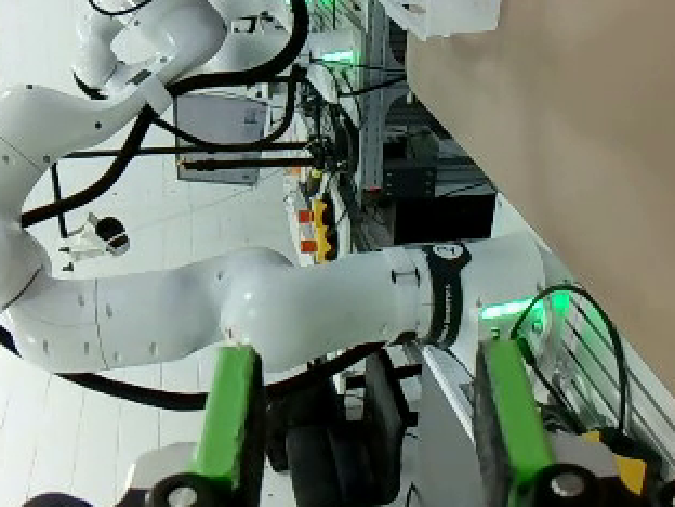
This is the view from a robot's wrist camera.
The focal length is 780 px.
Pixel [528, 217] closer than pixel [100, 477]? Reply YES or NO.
YES
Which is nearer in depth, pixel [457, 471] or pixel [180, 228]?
Pixel [457, 471] sits closer.
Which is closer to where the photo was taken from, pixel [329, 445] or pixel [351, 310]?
Pixel [351, 310] is the nearer one.
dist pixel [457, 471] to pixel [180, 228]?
Somewhere around 3.06 metres.
